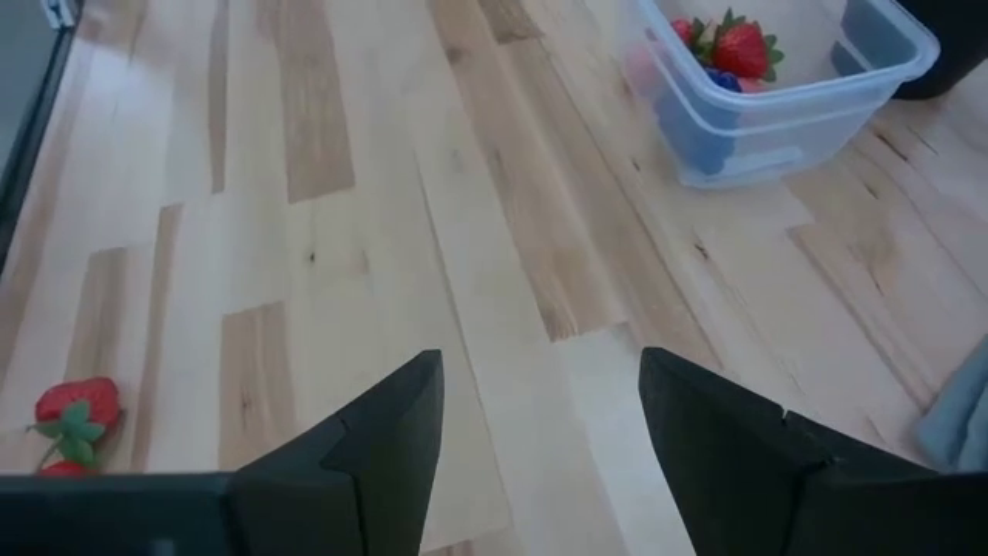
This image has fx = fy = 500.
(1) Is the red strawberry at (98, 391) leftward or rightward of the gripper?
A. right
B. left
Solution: B
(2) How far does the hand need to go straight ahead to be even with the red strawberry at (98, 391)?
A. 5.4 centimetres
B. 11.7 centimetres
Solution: B
